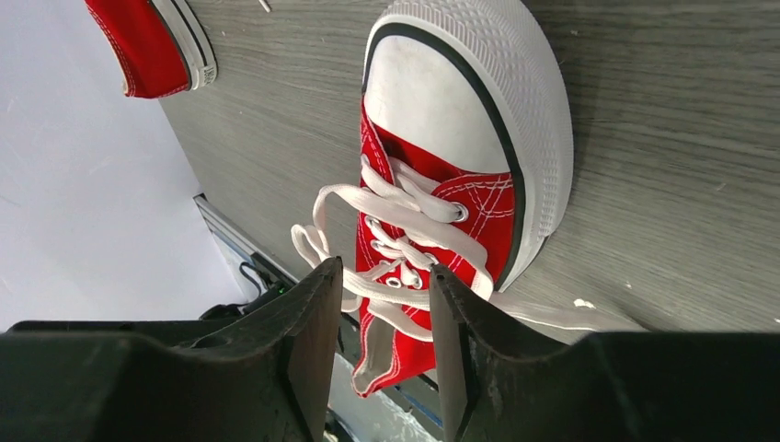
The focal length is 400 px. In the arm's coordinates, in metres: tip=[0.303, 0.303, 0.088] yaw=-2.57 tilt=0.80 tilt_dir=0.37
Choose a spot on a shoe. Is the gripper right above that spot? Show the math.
Shoe: pixel (153, 29)
Spot straight below the gripper: (420, 240)
Gap right in the picture ≈ -0.284 m
Gap up in the picture ≈ 0.019 m
Picture right, in the arm's axes = (cos(yaw), sin(yaw)) = (cos(-2.57), sin(-2.57)) = (-0.841, -0.541)
Picture up, in the arm's axes = (-sin(yaw), cos(yaw)) = (0.541, -0.841)
Move = gap right × picture right + gap up × picture up = -0.284 × (-0.841, -0.541) + 0.019 × (0.541, -0.841) = (0.249, 0.138) m
New position = tip + move = (0.303, 0.303) + (0.249, 0.138) = (0.552, 0.441) m
Length of the move = √(0.249² + 0.138²) = 0.285 m
Lined up (within 0.02 m)? 0.285 ≥ 0.02, so no
